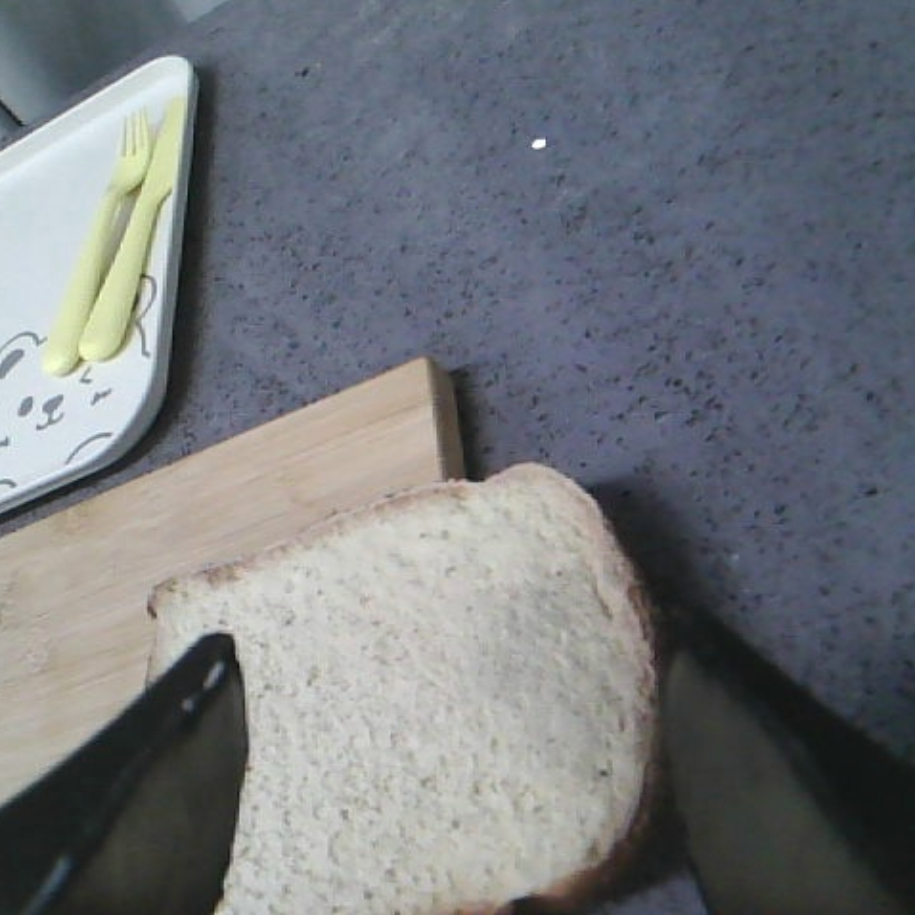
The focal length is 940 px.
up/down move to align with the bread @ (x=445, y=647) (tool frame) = 2.0 inches down.
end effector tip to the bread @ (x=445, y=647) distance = 4.0 inches.
